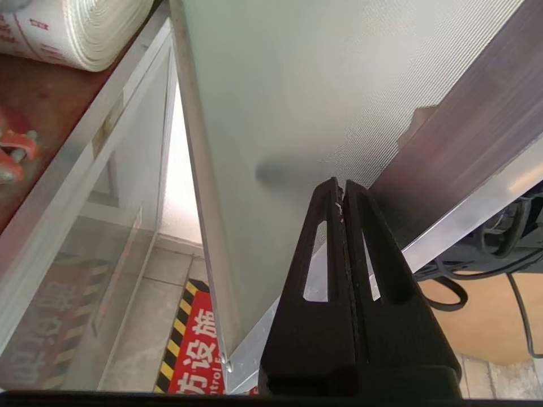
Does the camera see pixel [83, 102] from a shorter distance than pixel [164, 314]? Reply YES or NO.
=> YES
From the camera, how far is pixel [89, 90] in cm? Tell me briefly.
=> Close to 49.0 centimeters.
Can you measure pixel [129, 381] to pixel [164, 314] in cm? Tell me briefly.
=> 26.4 centimeters
